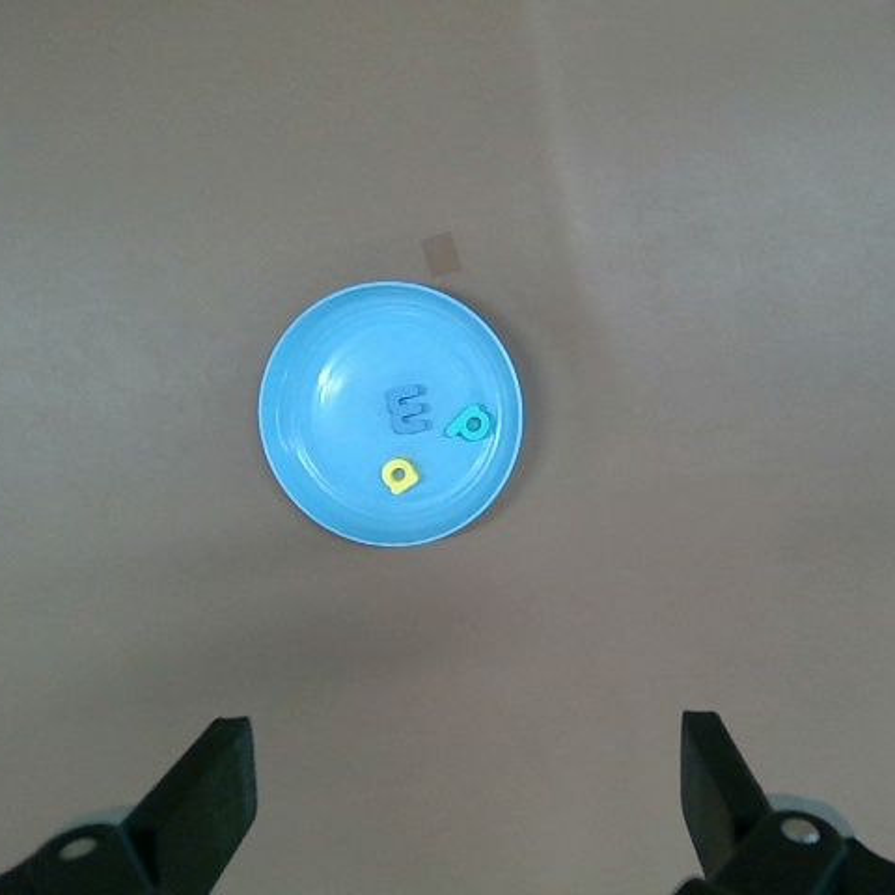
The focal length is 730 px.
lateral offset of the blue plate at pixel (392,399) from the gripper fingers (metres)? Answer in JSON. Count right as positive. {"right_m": -0.086}
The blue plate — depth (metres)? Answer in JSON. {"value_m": 0.557}
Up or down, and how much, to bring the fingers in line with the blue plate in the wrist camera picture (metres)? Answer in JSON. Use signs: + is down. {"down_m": -0.070}
